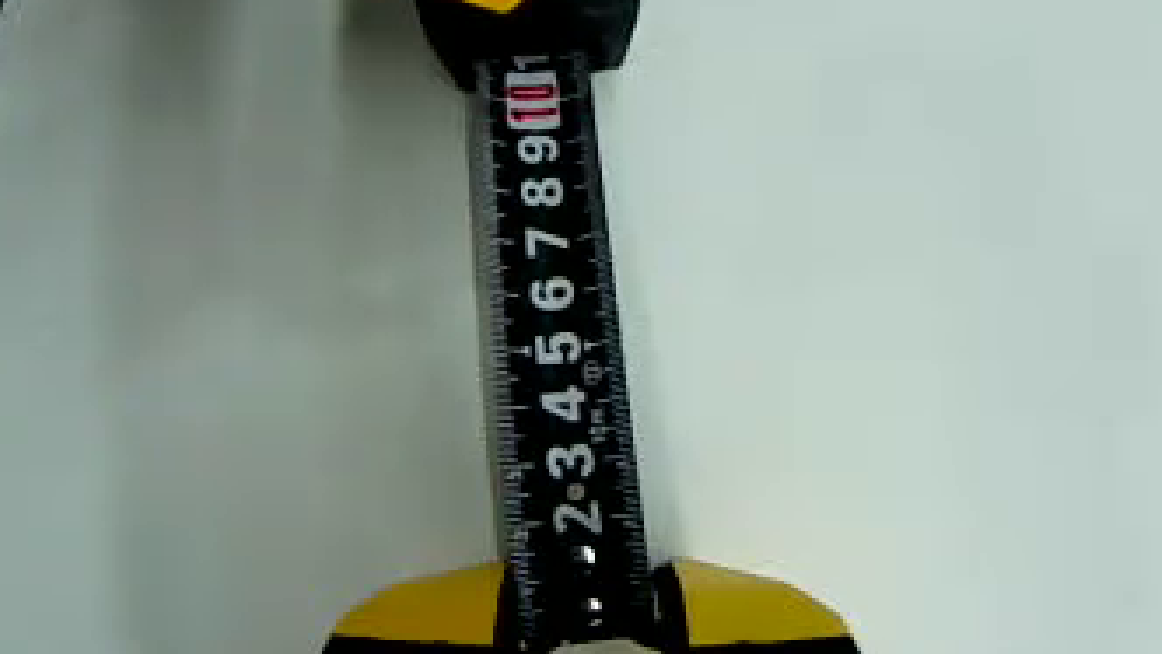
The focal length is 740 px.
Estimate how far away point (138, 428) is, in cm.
13.8
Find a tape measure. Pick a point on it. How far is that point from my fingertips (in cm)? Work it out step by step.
Where the fingertips would meet: at (617, 557), depth ~ 12.5 cm
Tape measure: at (561, 428), depth ~ 11.9 cm
Forward = object depth - fingertip depth = 11.9 - 12.5 = -0.6 cm
Right of the fingertips ~ -1.0 cm
Down from the fingertips ~ -2.7 cm
Total distance = sqrt(forward**2 + right**2 + down**2) = sqrt((-0.6)**2 + (-1.0)**2 + (-2.7)**2) = 2.9 cm
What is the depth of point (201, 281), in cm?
14.9
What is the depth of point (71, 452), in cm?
13.6
